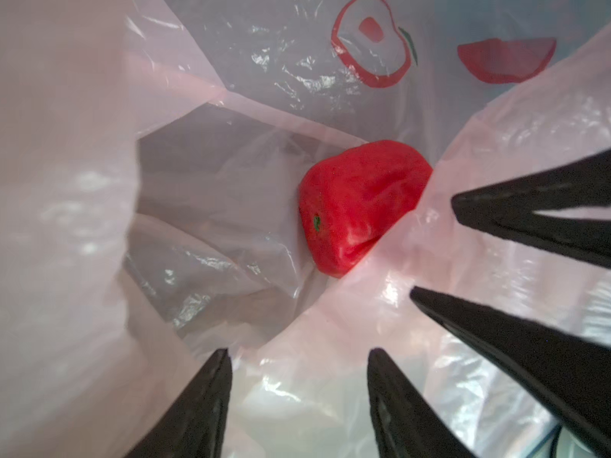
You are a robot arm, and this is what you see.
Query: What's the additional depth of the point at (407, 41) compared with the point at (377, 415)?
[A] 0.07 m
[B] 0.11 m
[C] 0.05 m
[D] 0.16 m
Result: B
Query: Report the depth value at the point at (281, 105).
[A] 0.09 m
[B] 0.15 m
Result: B
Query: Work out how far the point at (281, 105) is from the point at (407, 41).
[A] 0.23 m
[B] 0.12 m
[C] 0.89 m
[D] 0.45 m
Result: B
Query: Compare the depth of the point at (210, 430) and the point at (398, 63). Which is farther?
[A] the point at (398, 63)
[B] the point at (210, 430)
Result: A
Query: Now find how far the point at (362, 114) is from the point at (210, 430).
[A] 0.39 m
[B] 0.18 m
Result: B
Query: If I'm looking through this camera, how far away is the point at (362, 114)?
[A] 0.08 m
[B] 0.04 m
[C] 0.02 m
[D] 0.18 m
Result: D
